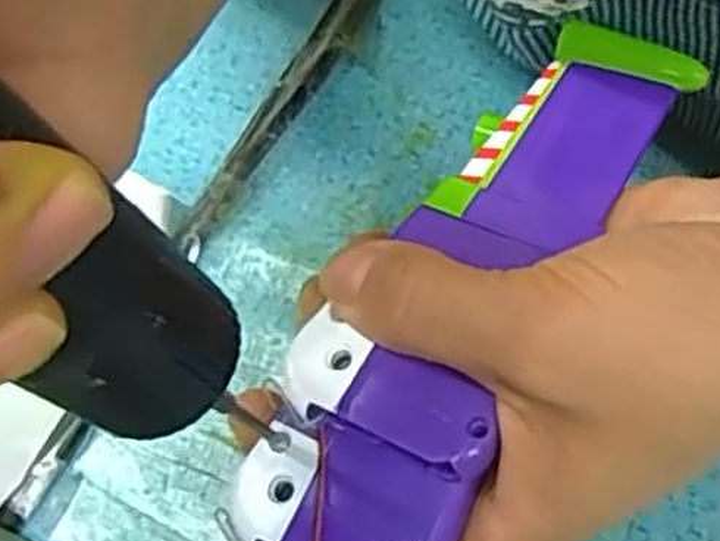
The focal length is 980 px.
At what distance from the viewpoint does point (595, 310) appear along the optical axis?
0.176 metres

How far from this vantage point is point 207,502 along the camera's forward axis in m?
0.285

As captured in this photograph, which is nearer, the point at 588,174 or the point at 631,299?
the point at 631,299

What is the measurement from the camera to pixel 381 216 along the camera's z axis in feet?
1.034

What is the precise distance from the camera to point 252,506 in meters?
0.222

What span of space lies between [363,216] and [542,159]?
95 mm

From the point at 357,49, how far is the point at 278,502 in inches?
6.97

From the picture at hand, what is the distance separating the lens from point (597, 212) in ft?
0.722

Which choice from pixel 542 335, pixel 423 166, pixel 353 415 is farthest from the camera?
pixel 423 166

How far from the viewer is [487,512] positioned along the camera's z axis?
20.2cm

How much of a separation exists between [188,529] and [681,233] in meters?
0.166

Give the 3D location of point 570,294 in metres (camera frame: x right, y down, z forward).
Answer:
(0.039, 0.004, 0.177)

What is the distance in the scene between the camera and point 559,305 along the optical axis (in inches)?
6.95

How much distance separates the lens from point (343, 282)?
212 mm

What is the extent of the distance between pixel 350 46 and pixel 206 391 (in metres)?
0.193

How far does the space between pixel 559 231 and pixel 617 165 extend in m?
0.022

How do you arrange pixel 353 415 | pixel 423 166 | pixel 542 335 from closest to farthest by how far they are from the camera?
pixel 542 335 → pixel 353 415 → pixel 423 166

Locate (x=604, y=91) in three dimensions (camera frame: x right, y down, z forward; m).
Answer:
(0.059, -0.043, 0.235)

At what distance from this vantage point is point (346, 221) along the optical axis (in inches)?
12.50

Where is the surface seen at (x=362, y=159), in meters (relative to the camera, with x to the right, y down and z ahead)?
(0.001, -0.036, 0.326)

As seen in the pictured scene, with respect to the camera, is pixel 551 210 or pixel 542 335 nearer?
pixel 542 335

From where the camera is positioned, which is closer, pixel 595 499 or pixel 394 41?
pixel 595 499

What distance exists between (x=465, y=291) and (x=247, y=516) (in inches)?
3.03
